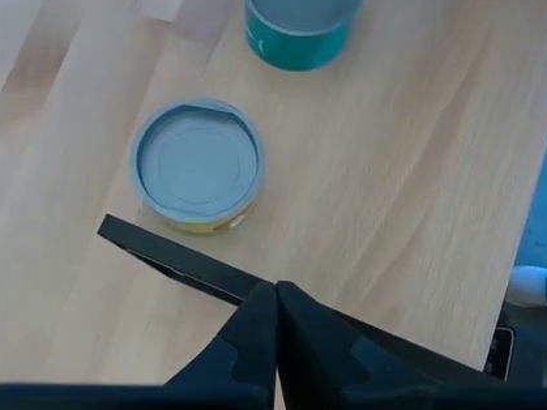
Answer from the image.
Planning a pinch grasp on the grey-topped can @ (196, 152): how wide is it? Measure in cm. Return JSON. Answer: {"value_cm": 6.5}
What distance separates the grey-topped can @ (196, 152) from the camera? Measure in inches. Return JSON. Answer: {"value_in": 8.4}
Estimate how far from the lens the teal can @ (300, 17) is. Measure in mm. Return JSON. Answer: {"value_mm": 233}
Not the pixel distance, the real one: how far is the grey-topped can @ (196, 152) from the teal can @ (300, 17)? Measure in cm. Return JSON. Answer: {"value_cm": 9.8}
